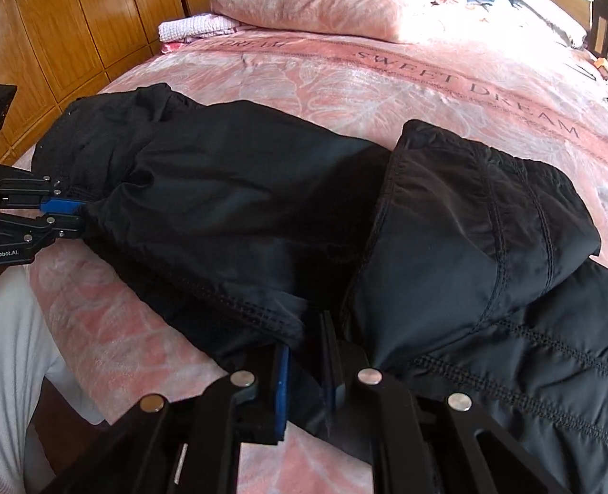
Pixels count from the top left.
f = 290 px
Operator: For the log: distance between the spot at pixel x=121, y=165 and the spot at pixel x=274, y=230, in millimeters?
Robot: Around 193 millimeters.
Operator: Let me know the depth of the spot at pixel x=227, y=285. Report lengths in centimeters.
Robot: Around 13.9 centimeters.
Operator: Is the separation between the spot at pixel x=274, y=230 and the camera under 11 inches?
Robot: Yes.
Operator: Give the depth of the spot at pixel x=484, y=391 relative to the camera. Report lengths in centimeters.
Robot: Around 11.8 centimeters.
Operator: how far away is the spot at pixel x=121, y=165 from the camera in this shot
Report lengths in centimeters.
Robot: Around 24.6 centimeters.
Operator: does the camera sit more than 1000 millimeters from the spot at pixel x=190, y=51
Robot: No.
